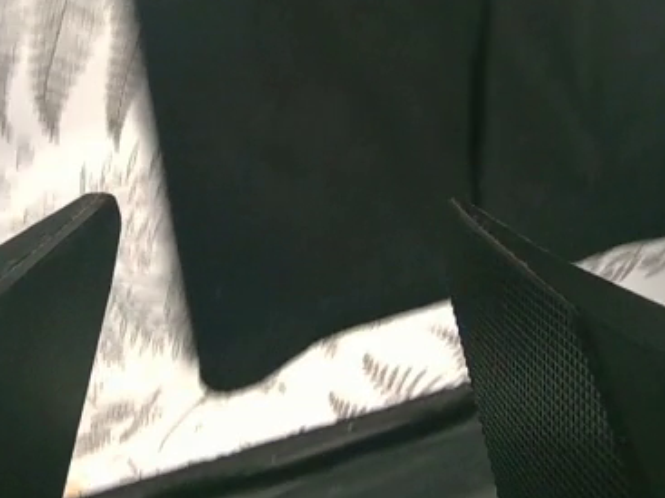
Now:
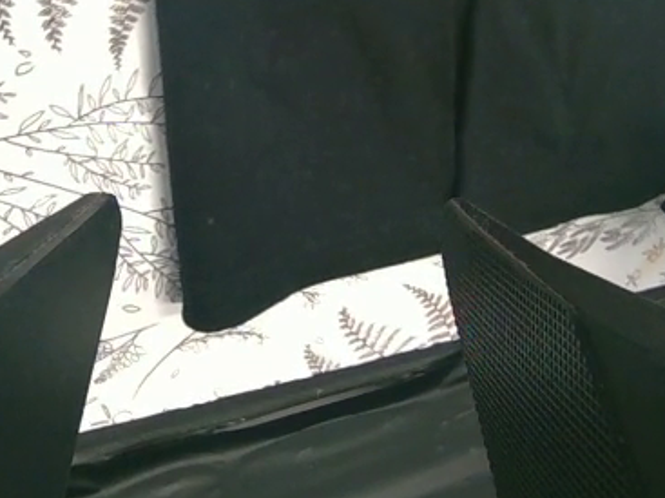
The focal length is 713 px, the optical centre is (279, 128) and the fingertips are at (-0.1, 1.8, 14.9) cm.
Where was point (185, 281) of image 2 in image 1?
[199, 339]
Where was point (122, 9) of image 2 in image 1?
[115, 98]
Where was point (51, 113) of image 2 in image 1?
[54, 200]
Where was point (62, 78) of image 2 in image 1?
[62, 168]
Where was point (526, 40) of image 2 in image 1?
[544, 79]
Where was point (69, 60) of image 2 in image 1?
[68, 151]
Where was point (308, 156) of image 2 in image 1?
[317, 214]
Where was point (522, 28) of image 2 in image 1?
[539, 67]
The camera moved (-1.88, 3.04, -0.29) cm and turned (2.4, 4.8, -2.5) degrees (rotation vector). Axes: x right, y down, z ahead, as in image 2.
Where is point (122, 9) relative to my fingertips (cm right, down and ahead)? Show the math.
In image 1: (115, 98)
Lens distortion: small
Corrected for the turn = (115, 98) rotated by (-2.4, -4.8, 2.5) degrees = (52, 119)
Disparity in y = 119 - 9 = 110 px
Pixels from centre = 119 - 128 = -9 px
Depth = (focal length × move down - pixels from centre × move ahead) / disparity = (713 × 3.04 - (-9) × (-0.29)) / 110 = (2167.52 - 2.61) / 110 = 2164.91 / 110 = 19.7 cm
Right of the camera = (x - centre x) × depth / focal length = (122 - 279) × 19.7 / 713 = -4.3 cm
Down from the camera = (y - centre y) × depth / focal length = (9 - 128) × 19.7 / 713 = -3.3 cm
From the fingertips = (right, down, depth) - fingertips = (-4.3, -3.3, 19.7) - (-0.1, 1.8, 14.9) = (-4.2, -5.1, 4.8) cm
Would closing now pinch that exact spot? no
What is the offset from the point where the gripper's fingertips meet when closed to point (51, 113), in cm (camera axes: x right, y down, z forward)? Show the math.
In image 1: (54, 200)
Lens distortion: small
Corrected for the turn = (54, 200) rotated by (-2.4, -4.8, 2.5) degrees = (-19, 221)
Disparity in y = 221 - 113 = 108 px
Pixels from centre = 221 - 128 = 93 px
Depth = (focal length × move down - pixels from centre × move ahead) / disparity = (713 × 3.04 - 93 × (-0.29)) / 108 = (2167.52 - (-26.97)) / 108 = 2194.49 / 108 = 20.3 cm
Right of the camera = (x - centre x) × depth / focal length = (51 - 279) × 20.3 / 713 = -6.5 cm
Down from the camera = (y - centre y) × depth / focal length = (113 - 128) × 20.3 / 713 = -0.4 cm
From the fingertips = (right, down, depth) - fingertips = (-6.5, -0.4, 20.3) - (-0.1, 1.8, 14.9) = (-6.4, -2.2, 5.4) cm
Would closing now pinch that exact spot? no
